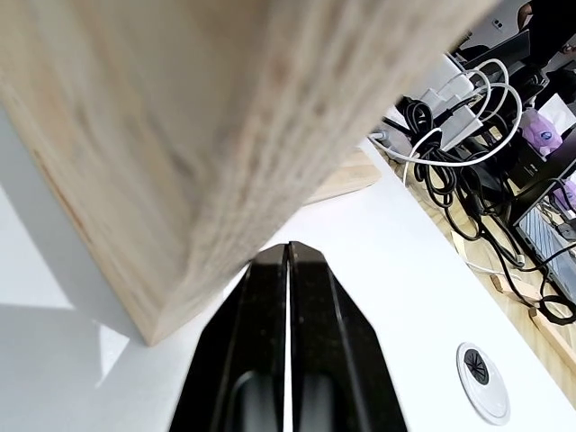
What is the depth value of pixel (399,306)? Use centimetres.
20.7 cm
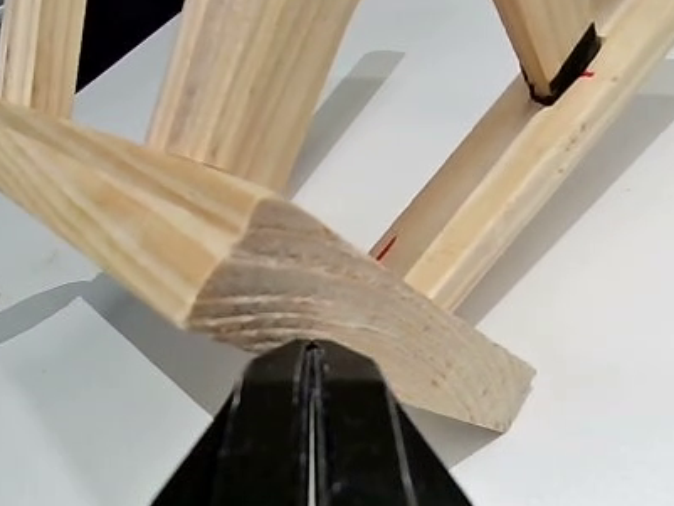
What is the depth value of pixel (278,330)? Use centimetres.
9.7 cm
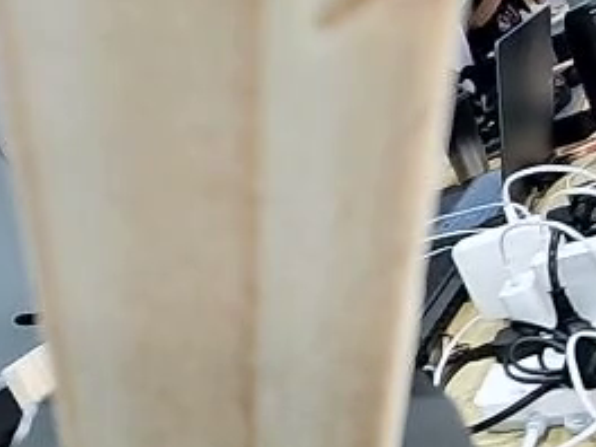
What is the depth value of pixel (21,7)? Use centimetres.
4.4 cm
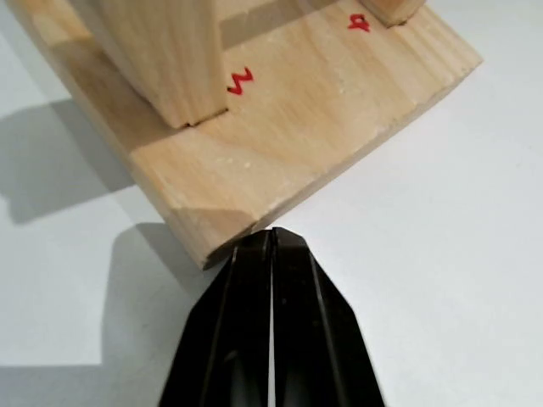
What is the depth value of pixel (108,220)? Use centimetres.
10.2 cm
